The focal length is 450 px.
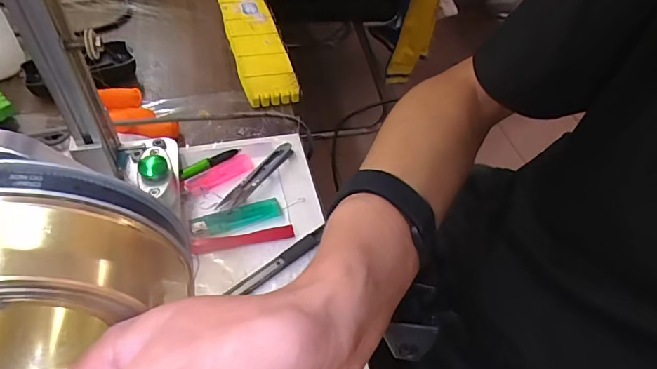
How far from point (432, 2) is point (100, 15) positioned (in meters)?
0.823

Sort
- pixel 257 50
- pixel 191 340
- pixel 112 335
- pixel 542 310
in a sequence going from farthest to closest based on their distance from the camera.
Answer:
pixel 257 50 > pixel 542 310 > pixel 112 335 > pixel 191 340

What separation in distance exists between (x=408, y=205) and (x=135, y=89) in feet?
1.194

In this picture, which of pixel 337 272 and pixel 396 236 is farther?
pixel 396 236

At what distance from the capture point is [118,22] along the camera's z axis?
0.587m

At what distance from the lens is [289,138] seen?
463mm

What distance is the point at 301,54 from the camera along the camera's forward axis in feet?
5.065

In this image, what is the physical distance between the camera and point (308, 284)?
0.593 feet

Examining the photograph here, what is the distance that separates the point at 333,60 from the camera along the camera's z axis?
1640mm

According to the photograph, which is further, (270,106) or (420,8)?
(420,8)

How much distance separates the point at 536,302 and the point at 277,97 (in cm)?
33.0

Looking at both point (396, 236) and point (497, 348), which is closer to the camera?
point (396, 236)

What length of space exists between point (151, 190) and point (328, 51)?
4.414 ft

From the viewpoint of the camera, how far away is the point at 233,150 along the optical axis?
44.1cm

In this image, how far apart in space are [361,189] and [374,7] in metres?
0.961

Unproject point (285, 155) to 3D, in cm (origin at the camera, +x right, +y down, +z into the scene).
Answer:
(-4.3, -2.9, 44.6)

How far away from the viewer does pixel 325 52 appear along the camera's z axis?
62.94 inches

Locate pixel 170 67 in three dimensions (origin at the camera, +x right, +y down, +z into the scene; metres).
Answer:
(-0.190, -0.140, 0.538)

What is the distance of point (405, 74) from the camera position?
1.245 m

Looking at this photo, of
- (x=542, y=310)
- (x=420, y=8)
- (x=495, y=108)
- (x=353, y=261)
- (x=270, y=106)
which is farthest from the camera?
(x=420, y=8)

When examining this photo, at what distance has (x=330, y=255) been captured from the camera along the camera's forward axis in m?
0.196

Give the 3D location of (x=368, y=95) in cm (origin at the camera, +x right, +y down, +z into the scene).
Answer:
(16.0, -35.8, 180.7)

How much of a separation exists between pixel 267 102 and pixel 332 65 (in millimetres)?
1208
